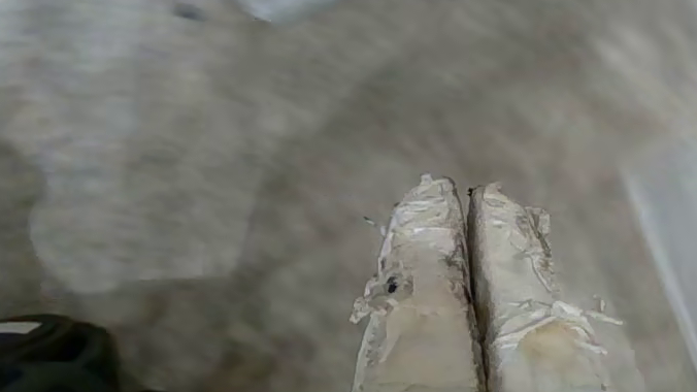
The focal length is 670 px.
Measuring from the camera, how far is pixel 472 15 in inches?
18.82

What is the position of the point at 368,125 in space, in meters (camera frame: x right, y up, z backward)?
(0.016, 0.051, -0.501)

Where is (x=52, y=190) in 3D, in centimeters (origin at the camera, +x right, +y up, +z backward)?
(-23.2, 0.3, -54.7)

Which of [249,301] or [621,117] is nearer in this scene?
[621,117]

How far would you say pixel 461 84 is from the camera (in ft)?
1.595

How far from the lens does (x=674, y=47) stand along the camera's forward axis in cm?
46.0

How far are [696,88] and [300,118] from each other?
289 millimetres

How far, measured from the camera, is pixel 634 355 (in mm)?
497

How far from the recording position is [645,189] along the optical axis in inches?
18.75

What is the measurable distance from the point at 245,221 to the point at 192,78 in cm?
11.3

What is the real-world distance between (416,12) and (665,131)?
0.200 m

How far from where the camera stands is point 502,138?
0.487 meters

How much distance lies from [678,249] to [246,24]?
362mm

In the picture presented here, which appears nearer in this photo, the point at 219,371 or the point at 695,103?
the point at 695,103

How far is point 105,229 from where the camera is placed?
545 mm

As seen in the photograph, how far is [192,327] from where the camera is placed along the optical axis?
0.547m

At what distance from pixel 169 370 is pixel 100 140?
0.633ft

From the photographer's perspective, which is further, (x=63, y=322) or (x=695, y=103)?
(x=63, y=322)

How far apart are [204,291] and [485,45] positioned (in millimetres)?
288

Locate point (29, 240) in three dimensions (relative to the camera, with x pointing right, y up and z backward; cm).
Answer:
(-25.5, -3.8, -55.6)

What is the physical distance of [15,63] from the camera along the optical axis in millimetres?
535
